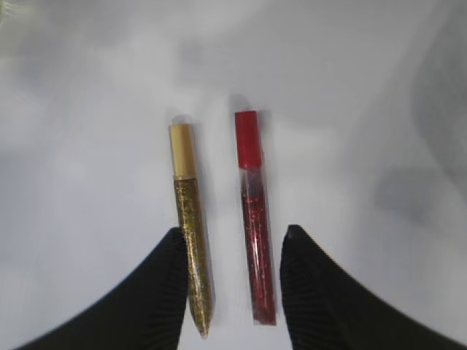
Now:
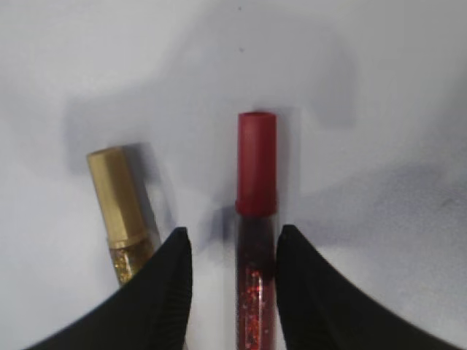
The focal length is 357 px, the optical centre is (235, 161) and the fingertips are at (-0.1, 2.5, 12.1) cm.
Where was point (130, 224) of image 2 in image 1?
[188, 167]
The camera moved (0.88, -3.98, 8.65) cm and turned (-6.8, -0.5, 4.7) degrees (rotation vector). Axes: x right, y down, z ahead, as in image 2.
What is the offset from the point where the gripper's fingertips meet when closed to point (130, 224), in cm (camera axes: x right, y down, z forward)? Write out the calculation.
Same point in image 1: (188, 167)
Lens distortion: small
Without the rotation = (188, 167) rotated by (6.8, 0.5, -4.7) degrees = (190, 128)
Parallax in y = 128 - 224 = -96 px
Pixels from centre = 128 - 161 = -33 px
Depth = (focal length * move down - pixels from centre * move ahead) / parallax = (357 * (-3.98) - (-33) * 8.65) / (-96) = (-1420.86 - (-285.45)) / (-96) = -1135.41 / (-96) = 11.8 cm
Right of the camera = (x - centre x) * depth / focal length = (130 - 235) * 11.8 / 357 = -3.5 cm
Down from the camera = (y - centre y) * depth / focal length = (224 - 161) * 11.8 / 357 = 2.1 cm
From the fingertips = (right, down, depth) - fingertips = (-3.5, 2.1, 11.8) - (-0.1, 2.5, 12.1) = (-3.4, -0.4, -0.3) cm
Between the fingers? maybe
